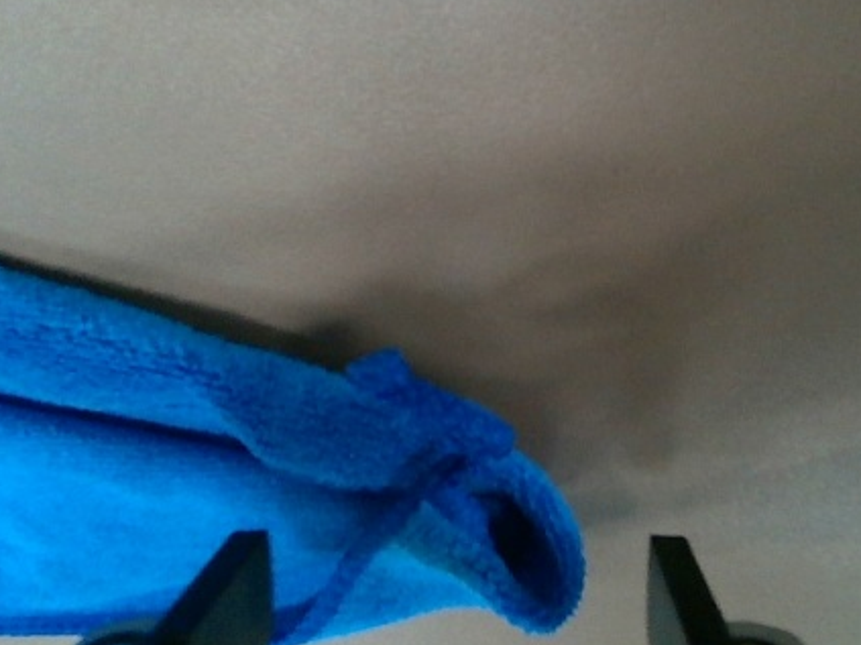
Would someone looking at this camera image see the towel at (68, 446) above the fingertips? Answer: yes
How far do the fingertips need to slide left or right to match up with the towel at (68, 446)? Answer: left by 8.3 cm
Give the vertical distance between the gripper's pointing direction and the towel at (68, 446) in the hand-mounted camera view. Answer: up by 2.4 cm
